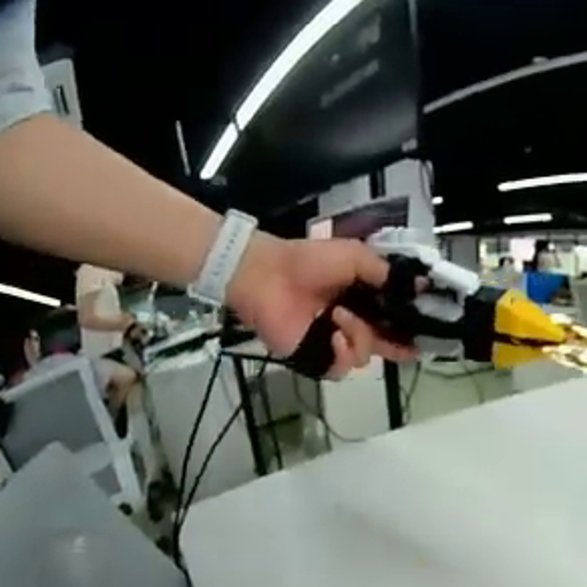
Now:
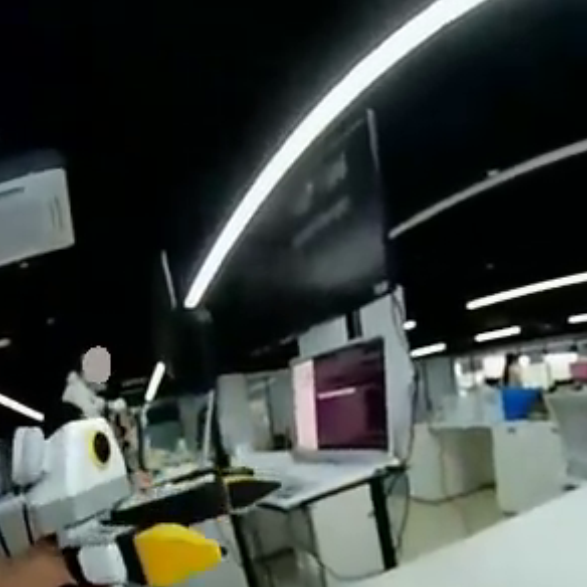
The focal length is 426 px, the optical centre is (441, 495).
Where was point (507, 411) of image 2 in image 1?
[531, 293]
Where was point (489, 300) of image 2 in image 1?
[522, 184]
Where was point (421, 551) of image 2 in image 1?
[429, 415]
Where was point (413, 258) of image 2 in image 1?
[445, 132]
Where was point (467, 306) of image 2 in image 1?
[499, 187]
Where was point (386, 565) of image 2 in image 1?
[392, 425]
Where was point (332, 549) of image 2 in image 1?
[338, 412]
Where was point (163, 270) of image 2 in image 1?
[178, 140]
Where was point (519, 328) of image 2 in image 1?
[551, 216]
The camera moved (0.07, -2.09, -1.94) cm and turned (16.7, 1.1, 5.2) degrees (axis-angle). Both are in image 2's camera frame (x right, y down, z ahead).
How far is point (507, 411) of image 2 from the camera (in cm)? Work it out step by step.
Same point in image 1: (531, 293)
Lens distortion: too large to triangulate
Depth by eye ≈ 311.0 cm
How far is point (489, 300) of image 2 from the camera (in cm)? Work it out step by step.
Same point in image 1: (522, 184)
Lens distortion: too large to triangulate
Depth by eye ≈ 520.8 cm
